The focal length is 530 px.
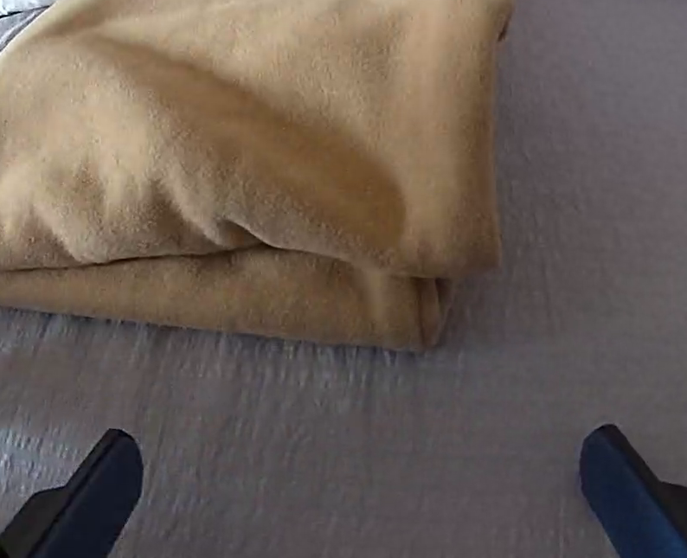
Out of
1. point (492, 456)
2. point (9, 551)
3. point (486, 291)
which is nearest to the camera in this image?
point (9, 551)

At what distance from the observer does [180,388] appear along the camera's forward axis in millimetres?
135

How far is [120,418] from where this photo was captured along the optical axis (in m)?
0.131

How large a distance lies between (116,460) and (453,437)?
0.076 metres

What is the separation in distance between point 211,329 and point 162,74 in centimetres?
7.4

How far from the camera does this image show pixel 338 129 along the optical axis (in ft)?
0.411

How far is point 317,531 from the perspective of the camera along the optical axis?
110mm

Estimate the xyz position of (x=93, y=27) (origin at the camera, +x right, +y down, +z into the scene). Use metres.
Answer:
(-0.096, -0.096, 0.171)

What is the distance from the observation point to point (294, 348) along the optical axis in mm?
138

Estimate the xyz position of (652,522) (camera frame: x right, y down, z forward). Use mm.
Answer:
(53, 42, 74)

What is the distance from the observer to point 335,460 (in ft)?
0.391

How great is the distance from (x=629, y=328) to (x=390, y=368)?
0.067 m

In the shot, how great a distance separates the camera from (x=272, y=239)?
122mm

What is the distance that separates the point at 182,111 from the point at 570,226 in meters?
0.117

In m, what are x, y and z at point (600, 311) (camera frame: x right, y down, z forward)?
(0.071, 0.009, 0.134)

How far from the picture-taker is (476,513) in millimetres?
108

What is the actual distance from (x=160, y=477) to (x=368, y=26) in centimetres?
12.9

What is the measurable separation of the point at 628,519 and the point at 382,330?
7.1 centimetres

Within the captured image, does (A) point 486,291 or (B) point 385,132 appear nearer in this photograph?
(B) point 385,132

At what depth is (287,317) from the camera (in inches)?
5.18

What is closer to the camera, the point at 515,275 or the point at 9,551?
the point at 9,551

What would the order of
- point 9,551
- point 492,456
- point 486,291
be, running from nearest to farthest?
point 9,551 < point 492,456 < point 486,291
